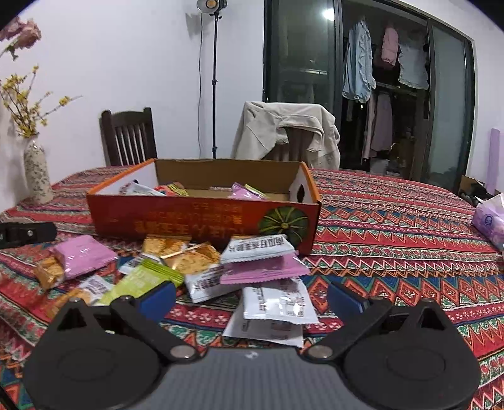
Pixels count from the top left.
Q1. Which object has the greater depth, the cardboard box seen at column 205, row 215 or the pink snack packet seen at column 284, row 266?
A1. Ranking the cardboard box seen at column 205, row 215 and the pink snack packet seen at column 284, row 266 by depth, the farther comes out as the cardboard box.

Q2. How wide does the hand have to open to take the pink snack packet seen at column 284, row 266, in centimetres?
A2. The breadth of the pink snack packet seen at column 284, row 266 is about 2.0 centimetres.

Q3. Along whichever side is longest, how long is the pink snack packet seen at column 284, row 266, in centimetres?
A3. Lengthwise, the pink snack packet seen at column 284, row 266 comes in at around 7.2 centimetres.

